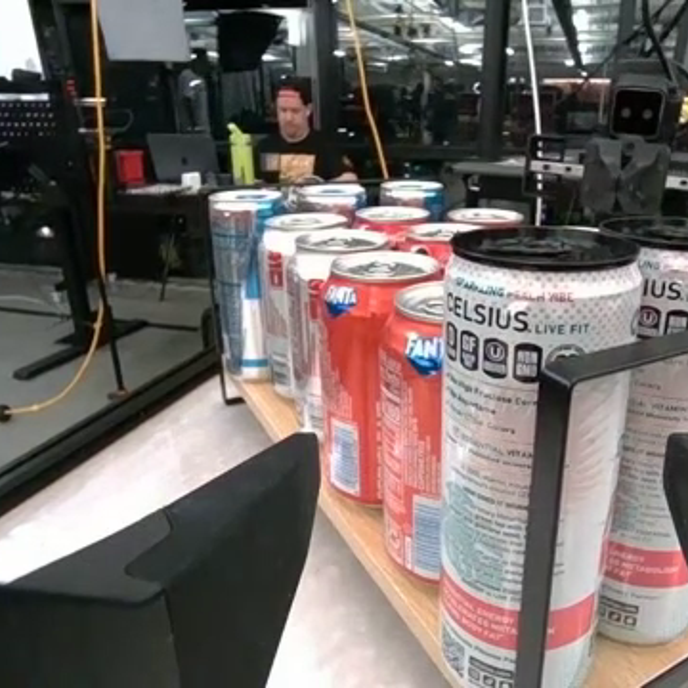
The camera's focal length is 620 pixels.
The side of the gripper that the soda can at pixel [369, 276] is on is the left.
The side of the gripper that the zero-sugar can at pixel [411, 346] is on is the left.
The fingertips would draw even with the soda can at pixel [369, 276] after a forward move of 7.1 inches.
Moving straight along its axis, the tool tip reaches the level of the zero-sugar can at pixel [411, 346] after 4.7 inches.
